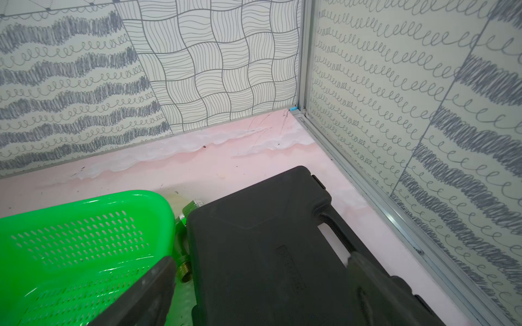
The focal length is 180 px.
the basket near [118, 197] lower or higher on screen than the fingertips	higher
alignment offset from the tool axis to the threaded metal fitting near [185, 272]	9.3 centimetres left, 13.3 centimetres down
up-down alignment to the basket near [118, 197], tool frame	4.9 centimetres down
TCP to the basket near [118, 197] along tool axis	11.4 centimetres
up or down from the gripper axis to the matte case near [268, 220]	down
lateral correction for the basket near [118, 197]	left
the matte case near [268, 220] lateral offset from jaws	1.1 centimetres right
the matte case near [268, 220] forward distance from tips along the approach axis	10.4 centimetres
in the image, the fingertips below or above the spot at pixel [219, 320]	above
